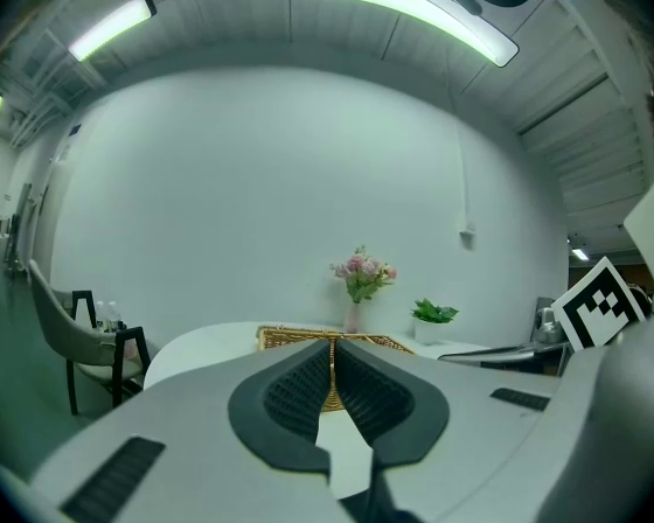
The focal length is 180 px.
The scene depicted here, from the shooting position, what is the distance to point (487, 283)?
875 mm

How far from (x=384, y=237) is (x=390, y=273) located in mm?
216

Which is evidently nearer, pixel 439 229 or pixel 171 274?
pixel 171 274

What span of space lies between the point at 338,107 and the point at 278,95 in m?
0.36

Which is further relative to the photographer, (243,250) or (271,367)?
(243,250)

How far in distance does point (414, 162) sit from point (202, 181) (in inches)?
43.82

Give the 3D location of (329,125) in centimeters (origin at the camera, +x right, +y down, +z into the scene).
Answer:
(1.0, -72.1, 79.2)

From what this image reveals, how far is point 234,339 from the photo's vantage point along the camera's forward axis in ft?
1.44

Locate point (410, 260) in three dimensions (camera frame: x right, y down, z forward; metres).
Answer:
(0.406, -0.001, 0.810)

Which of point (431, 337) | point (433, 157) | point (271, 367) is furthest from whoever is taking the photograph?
point (433, 157)

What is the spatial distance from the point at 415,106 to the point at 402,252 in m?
1.03

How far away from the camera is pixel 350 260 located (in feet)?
2.04

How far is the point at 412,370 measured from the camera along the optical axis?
6.5cm

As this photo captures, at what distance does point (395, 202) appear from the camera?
0.81 metres

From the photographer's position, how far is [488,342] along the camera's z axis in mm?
865

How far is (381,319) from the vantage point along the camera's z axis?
2.563 ft

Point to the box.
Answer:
(299, 336)

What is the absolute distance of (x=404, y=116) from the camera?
0.85m
